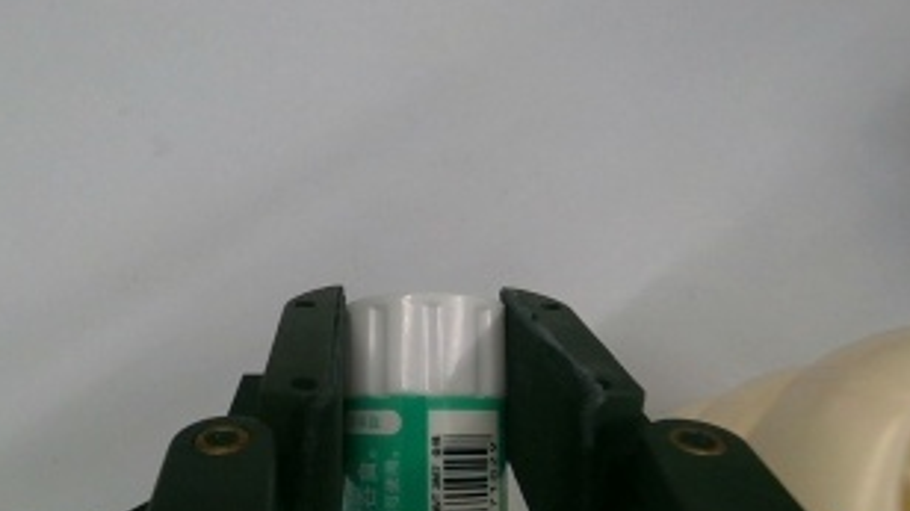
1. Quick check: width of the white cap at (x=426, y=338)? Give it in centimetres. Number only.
1.4
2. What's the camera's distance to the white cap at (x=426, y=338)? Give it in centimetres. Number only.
8.9
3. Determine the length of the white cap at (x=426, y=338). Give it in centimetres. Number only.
2.2
